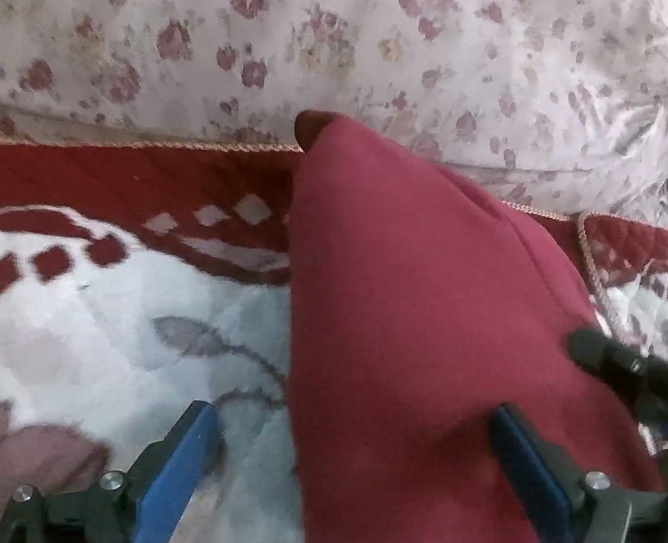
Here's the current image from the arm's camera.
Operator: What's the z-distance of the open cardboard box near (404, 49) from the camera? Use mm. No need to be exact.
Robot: Not in view.
Operator: Where in the image can you see a dark red garment?
Robot: (418, 333)
Operator: Point to a white floral blanket, then give the depth in mm.
Robot: (68, 333), 118 millimeters
